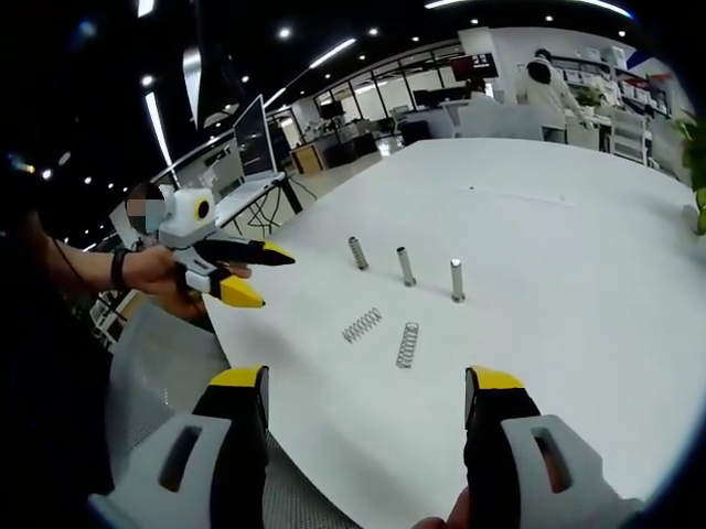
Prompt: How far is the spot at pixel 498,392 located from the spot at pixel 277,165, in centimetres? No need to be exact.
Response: approx. 65 cm

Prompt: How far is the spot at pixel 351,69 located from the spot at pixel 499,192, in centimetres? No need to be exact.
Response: approx. 626 cm

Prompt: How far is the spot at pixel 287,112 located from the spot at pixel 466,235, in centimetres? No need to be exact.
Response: approx. 650 cm

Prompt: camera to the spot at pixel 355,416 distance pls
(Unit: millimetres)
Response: approx. 201 mm

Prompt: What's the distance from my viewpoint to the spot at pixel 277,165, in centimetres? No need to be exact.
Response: approx. 56 cm

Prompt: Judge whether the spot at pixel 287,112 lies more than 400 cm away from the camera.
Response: yes

